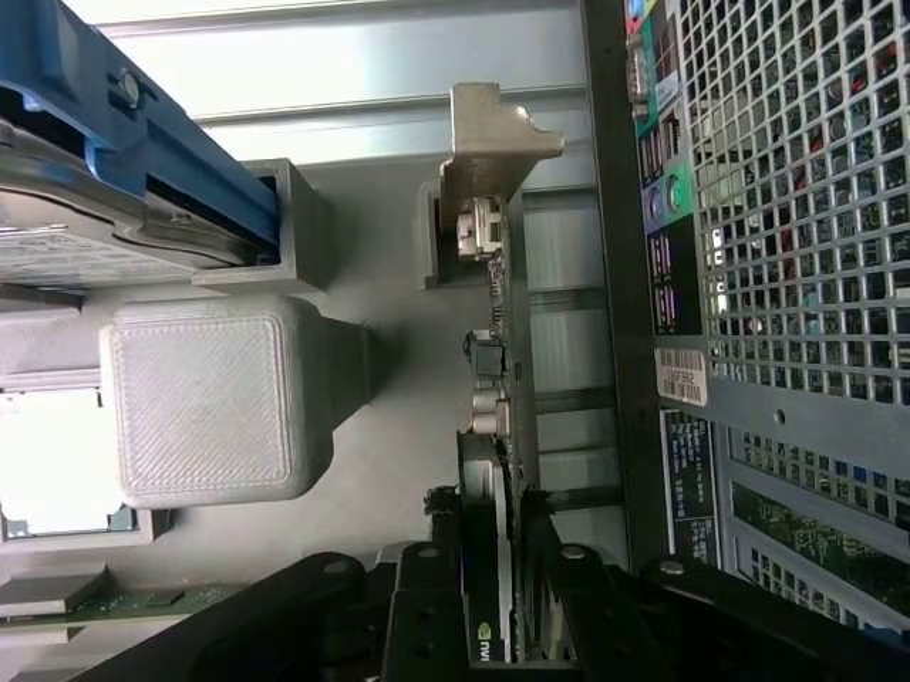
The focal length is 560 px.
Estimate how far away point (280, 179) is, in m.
0.175
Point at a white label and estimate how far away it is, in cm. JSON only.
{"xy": [680, 368], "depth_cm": 18.6}
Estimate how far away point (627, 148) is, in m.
0.203
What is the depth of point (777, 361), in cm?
13.3
